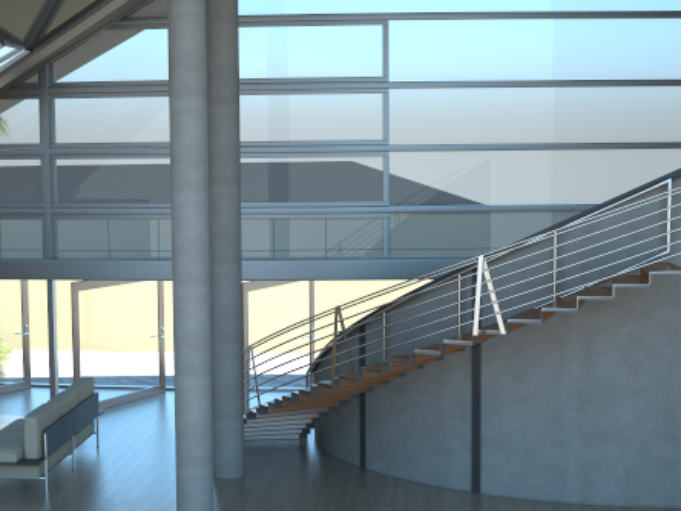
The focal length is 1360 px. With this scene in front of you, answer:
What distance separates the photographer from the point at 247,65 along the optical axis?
19.6 m

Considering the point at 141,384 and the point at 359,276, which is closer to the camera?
the point at 359,276

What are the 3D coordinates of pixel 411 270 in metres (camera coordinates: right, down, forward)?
(1.01, 0.22, 19.49)

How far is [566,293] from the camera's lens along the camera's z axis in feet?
47.8

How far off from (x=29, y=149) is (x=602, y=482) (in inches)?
390

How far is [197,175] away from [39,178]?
7.33 m

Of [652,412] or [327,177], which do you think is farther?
[327,177]

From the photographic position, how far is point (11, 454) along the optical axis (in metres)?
14.9

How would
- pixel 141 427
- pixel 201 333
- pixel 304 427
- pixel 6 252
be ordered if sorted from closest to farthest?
1. pixel 201 333
2. pixel 304 427
3. pixel 141 427
4. pixel 6 252

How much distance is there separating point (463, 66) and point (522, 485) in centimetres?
695

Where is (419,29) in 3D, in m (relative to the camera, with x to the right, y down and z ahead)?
(1.12, -3.21, 19.52)

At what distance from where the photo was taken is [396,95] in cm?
1957

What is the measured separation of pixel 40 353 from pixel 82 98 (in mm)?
7535

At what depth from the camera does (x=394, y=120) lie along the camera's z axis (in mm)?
19593

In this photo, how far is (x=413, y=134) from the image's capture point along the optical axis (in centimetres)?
1963

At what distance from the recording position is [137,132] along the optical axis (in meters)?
19.8

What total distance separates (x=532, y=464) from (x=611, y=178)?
20.7ft

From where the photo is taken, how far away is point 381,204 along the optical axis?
64.5 feet

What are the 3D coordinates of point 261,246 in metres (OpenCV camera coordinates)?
(-1.15, -0.13, 19.75)

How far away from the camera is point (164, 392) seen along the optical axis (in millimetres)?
21647

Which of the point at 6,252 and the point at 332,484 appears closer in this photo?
the point at 332,484

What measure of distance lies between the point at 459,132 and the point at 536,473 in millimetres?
6292

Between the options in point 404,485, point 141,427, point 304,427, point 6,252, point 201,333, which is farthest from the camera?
point 6,252
